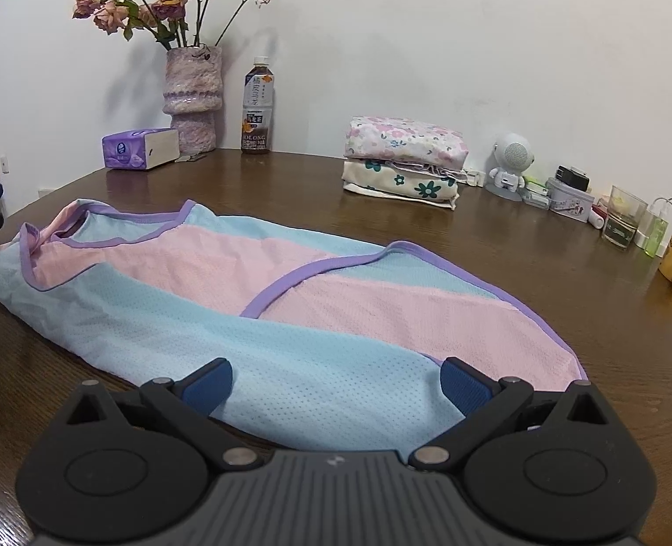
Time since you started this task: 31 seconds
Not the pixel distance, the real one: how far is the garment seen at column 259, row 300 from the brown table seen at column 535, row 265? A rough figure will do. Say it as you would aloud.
Thirty-one centimetres.
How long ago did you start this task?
You told me I started this task 31 seconds ago.
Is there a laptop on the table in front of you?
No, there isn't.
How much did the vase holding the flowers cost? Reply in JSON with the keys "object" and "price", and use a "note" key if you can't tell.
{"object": "vase", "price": null, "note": "can't tell from the photo"}
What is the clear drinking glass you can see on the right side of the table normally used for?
It is normally used for holding a drink.
